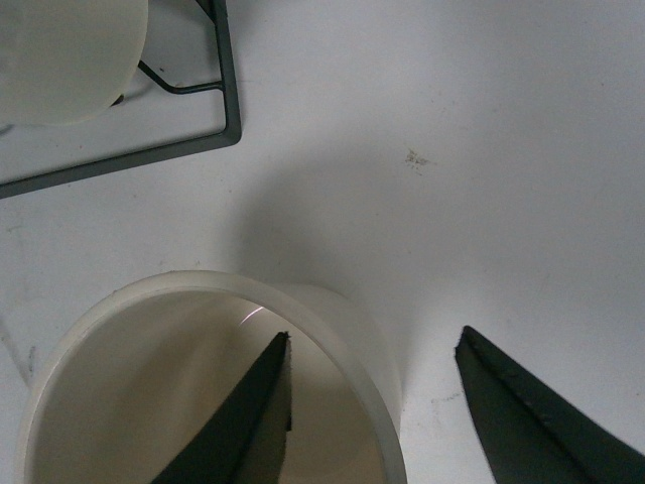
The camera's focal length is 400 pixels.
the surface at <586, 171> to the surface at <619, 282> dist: 1.7 inches
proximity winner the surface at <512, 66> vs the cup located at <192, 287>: the cup located at <192, 287>
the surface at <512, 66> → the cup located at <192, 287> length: 6.1 inches
